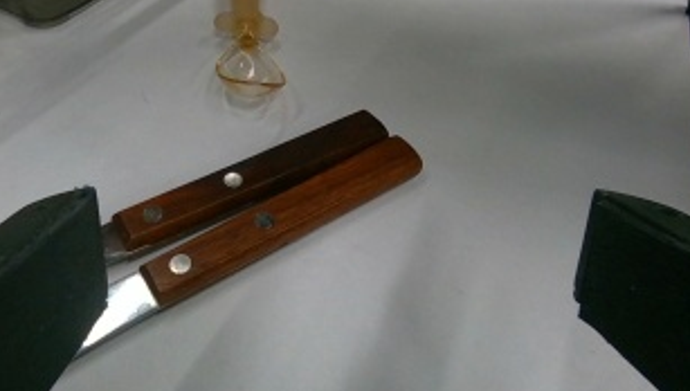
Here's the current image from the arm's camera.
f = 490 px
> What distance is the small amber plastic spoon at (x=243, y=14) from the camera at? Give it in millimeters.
Around 207 mm
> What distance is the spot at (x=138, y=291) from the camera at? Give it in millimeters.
Around 127 mm
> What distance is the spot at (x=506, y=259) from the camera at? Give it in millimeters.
Around 169 mm
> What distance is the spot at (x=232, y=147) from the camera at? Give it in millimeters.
Around 173 mm
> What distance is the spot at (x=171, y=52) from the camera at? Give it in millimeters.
Around 197 mm
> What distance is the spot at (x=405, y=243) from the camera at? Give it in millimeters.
Around 164 mm
